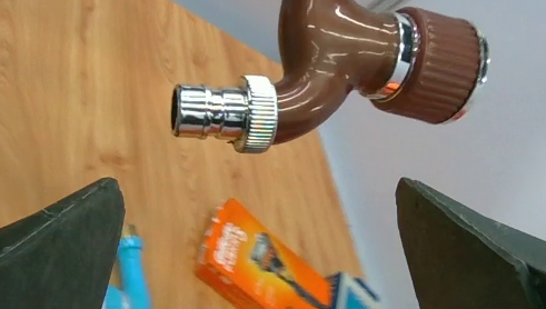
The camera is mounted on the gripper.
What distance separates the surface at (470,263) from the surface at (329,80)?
67 mm
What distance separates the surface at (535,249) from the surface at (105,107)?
471 mm
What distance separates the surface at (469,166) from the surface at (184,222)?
431 mm
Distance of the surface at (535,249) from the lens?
92 mm
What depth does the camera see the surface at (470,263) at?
104 mm
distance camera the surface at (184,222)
502 mm
